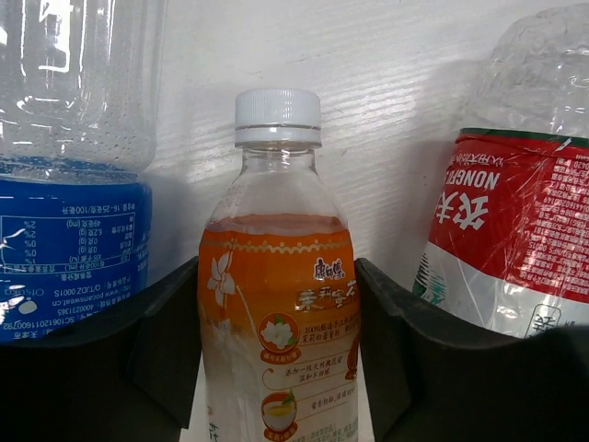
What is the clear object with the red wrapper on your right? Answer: A plastic drink bottle
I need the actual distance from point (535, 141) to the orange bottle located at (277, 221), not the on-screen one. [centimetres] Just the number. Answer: 8.4
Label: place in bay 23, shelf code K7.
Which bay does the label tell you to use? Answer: The label says to use bay 23.
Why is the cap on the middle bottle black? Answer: The cap on the middle bottle isn't black; it is white.
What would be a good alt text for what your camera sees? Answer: Three plastic drink bottles on a pale surface, with the middle one between dark gripper fingers.
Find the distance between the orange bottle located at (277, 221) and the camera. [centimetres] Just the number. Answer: 10.8
